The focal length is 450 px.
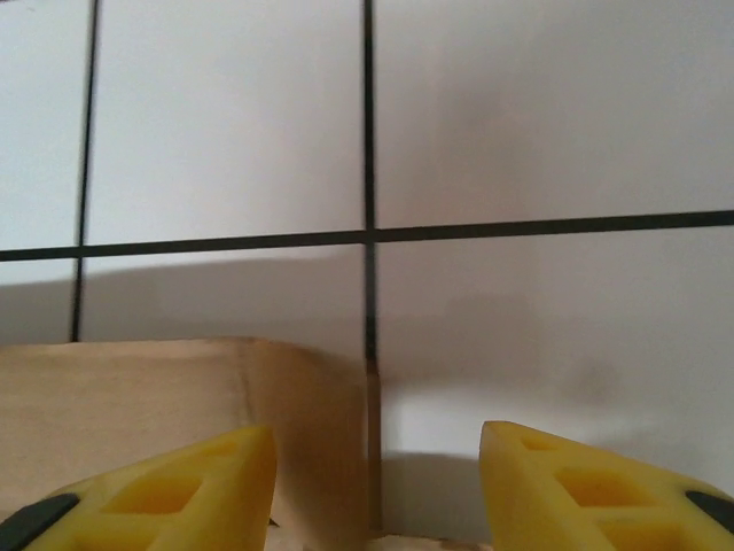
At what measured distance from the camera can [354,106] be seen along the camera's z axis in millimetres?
134

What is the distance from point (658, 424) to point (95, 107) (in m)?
0.20

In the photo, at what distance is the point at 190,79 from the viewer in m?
0.15

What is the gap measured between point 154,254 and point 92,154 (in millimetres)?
44

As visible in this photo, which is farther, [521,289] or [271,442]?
[521,289]

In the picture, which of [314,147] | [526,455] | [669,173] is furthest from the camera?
[314,147]

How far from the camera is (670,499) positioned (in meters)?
0.06

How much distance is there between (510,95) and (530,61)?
11mm

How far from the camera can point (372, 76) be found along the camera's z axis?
0.13 meters

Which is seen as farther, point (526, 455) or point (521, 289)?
point (521, 289)

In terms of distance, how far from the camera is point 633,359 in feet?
0.36

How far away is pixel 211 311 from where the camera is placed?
0.14 meters

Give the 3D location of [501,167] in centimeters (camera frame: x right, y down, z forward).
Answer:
(3.7, -3.1, 12.3)

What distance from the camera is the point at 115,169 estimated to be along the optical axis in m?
0.15

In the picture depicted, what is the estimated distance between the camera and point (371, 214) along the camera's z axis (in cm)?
13.0

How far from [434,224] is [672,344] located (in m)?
0.07

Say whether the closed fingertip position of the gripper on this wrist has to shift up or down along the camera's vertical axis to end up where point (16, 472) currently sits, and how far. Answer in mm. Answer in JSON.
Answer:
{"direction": "down", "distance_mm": 29}

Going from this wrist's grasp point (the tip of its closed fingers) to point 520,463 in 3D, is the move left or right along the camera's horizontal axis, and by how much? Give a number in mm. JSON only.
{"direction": "right", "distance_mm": 22}

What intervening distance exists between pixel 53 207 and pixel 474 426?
155 mm

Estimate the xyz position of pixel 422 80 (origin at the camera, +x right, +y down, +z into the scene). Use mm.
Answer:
(16, -58, 131)

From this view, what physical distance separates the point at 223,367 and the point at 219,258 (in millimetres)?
33

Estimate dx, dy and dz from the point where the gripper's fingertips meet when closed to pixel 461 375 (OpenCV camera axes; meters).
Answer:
(0.023, -0.009, 0.027)

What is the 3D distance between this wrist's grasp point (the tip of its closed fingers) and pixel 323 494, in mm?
38

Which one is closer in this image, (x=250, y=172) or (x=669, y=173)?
(x=669, y=173)

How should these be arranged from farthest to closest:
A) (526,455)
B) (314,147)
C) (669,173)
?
(314,147) → (669,173) → (526,455)

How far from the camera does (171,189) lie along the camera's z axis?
5.72 inches

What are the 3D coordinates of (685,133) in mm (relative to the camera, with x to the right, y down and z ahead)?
(81, -37, 114)
